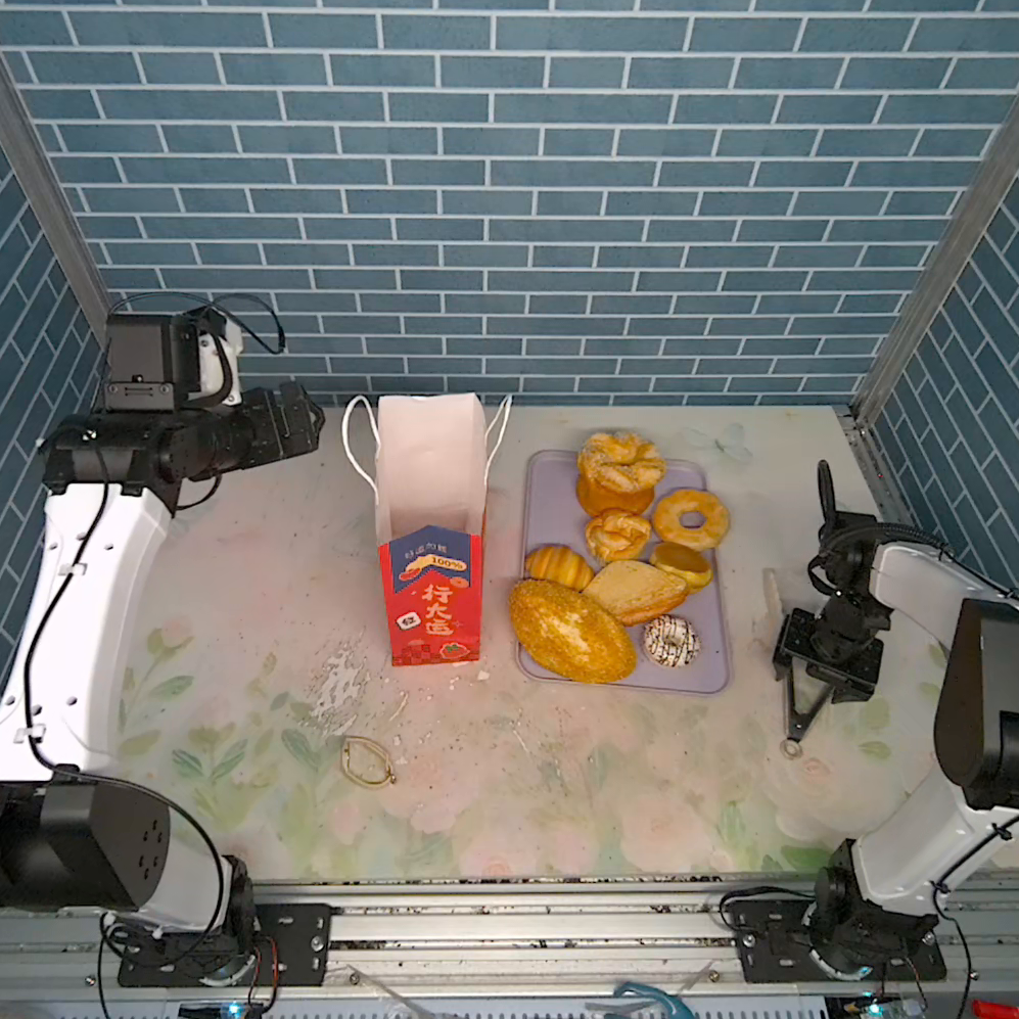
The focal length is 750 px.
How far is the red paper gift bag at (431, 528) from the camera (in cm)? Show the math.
Edges: (431, 388), (431, 668)
True size ~ 34.8 cm
Apparent size = 668 - 388 = 280 px
Depth = focal length * true size / apparent size = 750 * 34.8 / 280 = 93.2 cm
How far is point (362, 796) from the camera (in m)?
0.852
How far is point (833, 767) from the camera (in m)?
0.874
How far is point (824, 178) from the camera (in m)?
0.979
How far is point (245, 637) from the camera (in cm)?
98.3
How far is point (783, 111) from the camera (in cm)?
91.5
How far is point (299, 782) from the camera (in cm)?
85.8
